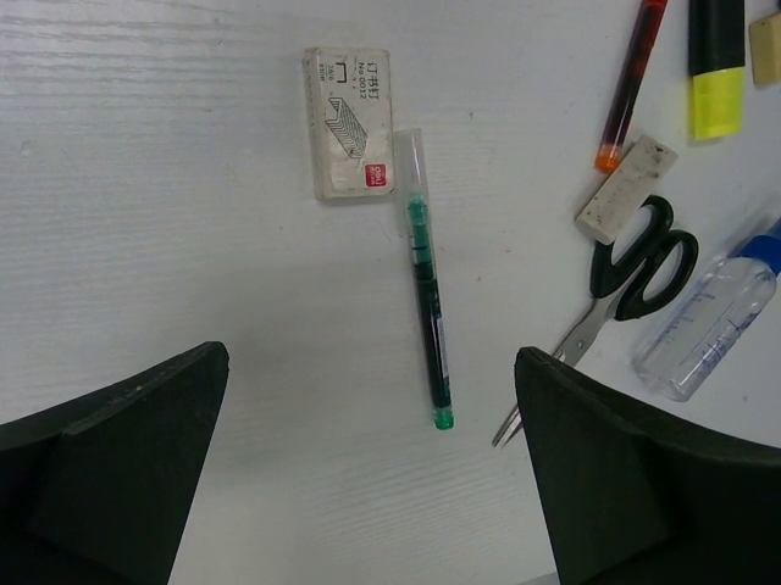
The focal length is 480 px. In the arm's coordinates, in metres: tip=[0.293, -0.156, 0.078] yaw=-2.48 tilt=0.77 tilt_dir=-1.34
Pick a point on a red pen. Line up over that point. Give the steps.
Red pen: pixel (636, 70)
Going straight down, the gripper lands at: (319, 313)
Gap right in the picture ≈ 0.152 m
Gap up in the picture ≈ 0.109 m
Picture right, in the arm's axes = (cos(yaw), sin(yaw)) = (cos(-2.48), sin(-2.48)) = (-0.789, -0.614)
Picture up, in the arm's axes = (-sin(yaw), cos(yaw)) = (0.614, -0.789)
Move = gap right * picture right + gap up * picture up = 0.152 * (-0.789, -0.614) + 0.109 * (0.614, -0.789) = (-0.053, -0.179) m
Target = tip + move = (0.293, -0.156) + (-0.053, -0.179) = (0.240, -0.335) m
Length of the move = sqrt((-0.053)^2 + (-0.179)^2) = 0.187 m
Lined up already (within 0.02 m)? 0.187 >= 0.02, so no
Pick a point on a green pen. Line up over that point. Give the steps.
Green pen: pixel (408, 143)
Going straight down, the gripper lands at: (319, 313)
Gap right in the picture ≈ 0.037 m
Gap up in the picture ≈ 0.071 m
Picture right, in the arm's axes = (cos(yaw), sin(yaw)) = (cos(-2.48), sin(-2.48)) = (-0.789, -0.614)
Picture up, in the arm's axes = (-sin(yaw), cos(yaw)) = (0.614, -0.789)
Move = gap right * picture right + gap up * picture up = 0.037 * (-0.789, -0.614) + 0.071 * (0.614, -0.789) = (0.014, -0.079) m
Target = tip + move = (0.293, -0.156) + (0.014, -0.079) = (0.307, -0.235) m
Length of the move = sqrt(0.014^2 + (-0.079)^2) = 0.080 m
Lined up already (within 0.02 m)? 0.080 >= 0.02, so no
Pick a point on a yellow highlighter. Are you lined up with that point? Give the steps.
Yellow highlighter: pixel (716, 21)
Going straight down, the gripper lands at: (319, 313)
Gap right in the picture ≈ 0.193 m
Gap up in the picture ≈ 0.134 m
Picture right, in the arm's axes = (cos(yaw), sin(yaw)) = (cos(-2.48), sin(-2.48)) = (-0.789, -0.614)
Picture up, in the arm's axes = (-sin(yaw), cos(yaw)) = (0.614, -0.789)
Move = gap right * picture right + gap up * picture up = 0.193 * (-0.789, -0.614) + 0.134 * (0.614, -0.789) = (-0.070, -0.224) m
Target = tip + move = (0.293, -0.156) + (-0.070, -0.224) = (0.223, -0.380) m
Length of the move = sqrt((-0.070)^2 + (-0.224)^2) = 0.235 m
Lined up (within 0.02 m)? 0.235 >= 0.02, so no
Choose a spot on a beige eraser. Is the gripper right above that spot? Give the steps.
Beige eraser: pixel (649, 161)
Going straight down, the gripper lands at: (319, 313)
Gap right in the picture ≈ 0.160 m
Gap up in the picture ≈ 0.067 m
Picture right, in the arm's axes = (cos(yaw), sin(yaw)) = (cos(-2.48), sin(-2.48)) = (-0.789, -0.614)
Picture up, in the arm's axes = (-sin(yaw), cos(yaw)) = (0.614, -0.789)
Move = gap right * picture right + gap up * picture up = 0.160 * (-0.789, -0.614) + 0.067 * (0.614, -0.789) = (-0.085, -0.151) m
Target = tip + move = (0.293, -0.156) + (-0.085, -0.151) = (0.208, -0.307) m
Length of the move = sqrt((-0.085)^2 + (-0.151)^2) = 0.173 m
Lined up (within 0.02 m)? 0.173 >= 0.02, so no
